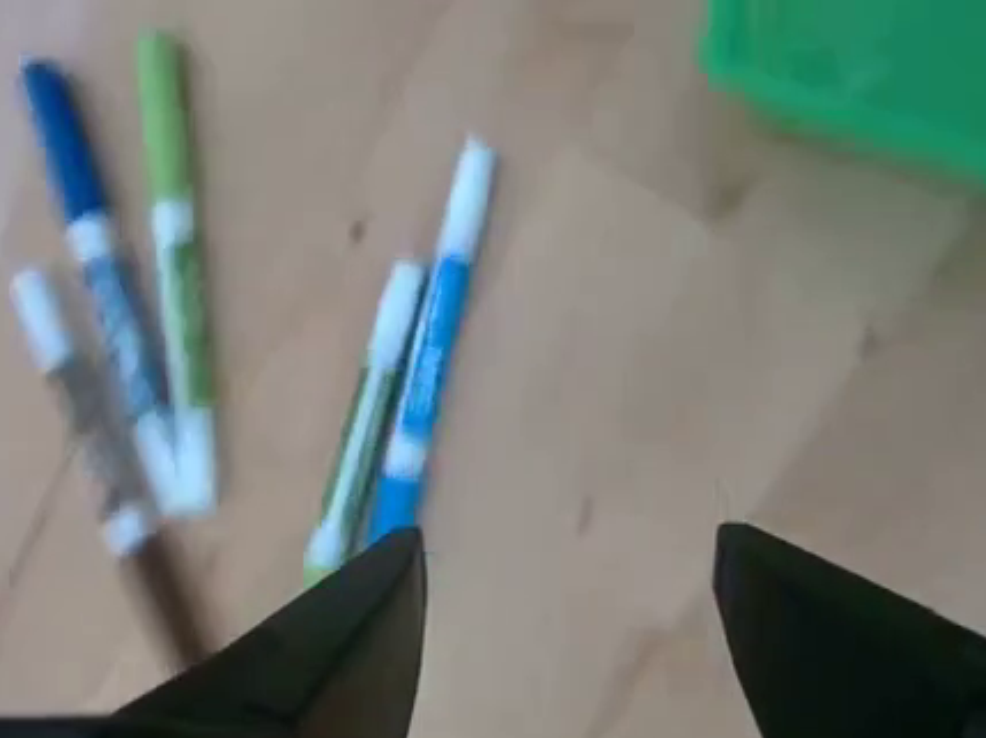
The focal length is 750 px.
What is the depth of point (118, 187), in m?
0.210
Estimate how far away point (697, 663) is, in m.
0.200
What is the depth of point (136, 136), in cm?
20.6
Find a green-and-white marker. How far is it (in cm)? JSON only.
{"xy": [382, 366], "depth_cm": 19.7}
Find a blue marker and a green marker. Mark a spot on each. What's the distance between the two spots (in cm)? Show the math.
Blue marker: at (132, 352), depth ≈ 20.1 cm
Green marker: at (157, 54), depth ≈ 19.7 cm
Gap across the image ≈ 8.0 cm
Depth gap = 20.1 - 19.7 = 0.4 cm
Straight-line distance = √(gap across the image² + depth gap²) = √(8.0² + 0.4²) = 8.0 cm
